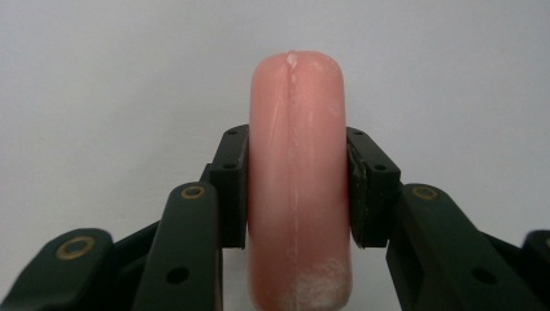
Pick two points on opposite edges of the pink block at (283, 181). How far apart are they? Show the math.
Actual span ≈ 2.7 cm
Opposite edges: (249, 183), (346, 180)
Apparent span = √((346 - 249)² + (183 - 180)²) = 97 px
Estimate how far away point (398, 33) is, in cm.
15.7
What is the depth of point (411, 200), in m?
0.070
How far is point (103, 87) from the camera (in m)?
0.144
